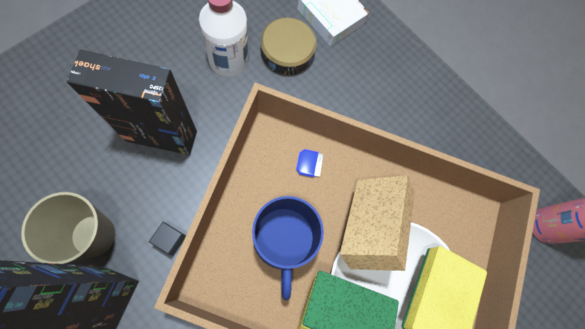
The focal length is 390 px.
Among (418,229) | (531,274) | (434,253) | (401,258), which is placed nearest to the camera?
(401,258)

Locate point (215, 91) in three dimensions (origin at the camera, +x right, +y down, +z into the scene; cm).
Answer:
(-11.6, -11.2, 58.8)

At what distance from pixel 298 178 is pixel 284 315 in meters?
0.186

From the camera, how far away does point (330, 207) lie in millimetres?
551

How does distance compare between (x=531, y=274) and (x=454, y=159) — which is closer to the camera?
(x=454, y=159)

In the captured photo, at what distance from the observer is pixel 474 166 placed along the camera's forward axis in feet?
1.668

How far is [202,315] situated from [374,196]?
0.248m

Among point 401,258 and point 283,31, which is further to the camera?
point 283,31

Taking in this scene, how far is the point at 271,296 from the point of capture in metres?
0.511

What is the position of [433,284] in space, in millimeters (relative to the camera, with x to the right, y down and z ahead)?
(162, 139, 447)

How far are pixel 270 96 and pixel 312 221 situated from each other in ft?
0.575

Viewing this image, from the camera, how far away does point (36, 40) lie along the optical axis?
587 millimetres

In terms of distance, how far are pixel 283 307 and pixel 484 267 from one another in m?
0.289

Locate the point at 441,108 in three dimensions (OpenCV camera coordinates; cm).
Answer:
(23.5, -8.9, 61.2)

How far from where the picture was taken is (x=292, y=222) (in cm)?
53.7

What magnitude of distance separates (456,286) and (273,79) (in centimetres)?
38.3

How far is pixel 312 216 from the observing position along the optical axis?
488 mm

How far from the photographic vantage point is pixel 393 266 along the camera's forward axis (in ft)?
1.405

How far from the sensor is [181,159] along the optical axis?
1.821ft

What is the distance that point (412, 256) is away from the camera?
20.86 inches

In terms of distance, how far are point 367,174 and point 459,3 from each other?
4.860ft

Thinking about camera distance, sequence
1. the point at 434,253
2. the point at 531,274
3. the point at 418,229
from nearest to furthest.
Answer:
1. the point at 434,253
2. the point at 418,229
3. the point at 531,274
